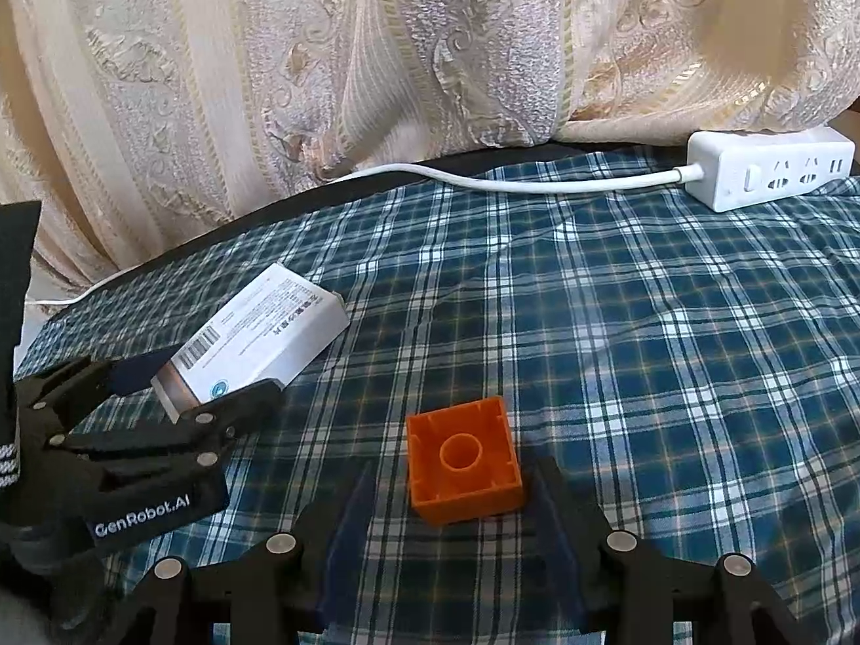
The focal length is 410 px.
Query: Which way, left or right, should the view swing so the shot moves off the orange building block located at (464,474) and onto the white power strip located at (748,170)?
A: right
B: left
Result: A
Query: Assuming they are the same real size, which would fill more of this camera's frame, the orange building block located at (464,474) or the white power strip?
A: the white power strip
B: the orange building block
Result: B
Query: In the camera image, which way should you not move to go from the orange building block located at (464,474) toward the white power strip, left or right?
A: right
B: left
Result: B
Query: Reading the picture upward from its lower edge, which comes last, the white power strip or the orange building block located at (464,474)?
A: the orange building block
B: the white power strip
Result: B
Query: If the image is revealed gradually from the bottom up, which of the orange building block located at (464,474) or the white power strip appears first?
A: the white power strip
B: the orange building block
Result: B
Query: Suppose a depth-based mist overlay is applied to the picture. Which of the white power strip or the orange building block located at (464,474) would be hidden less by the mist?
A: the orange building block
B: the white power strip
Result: A
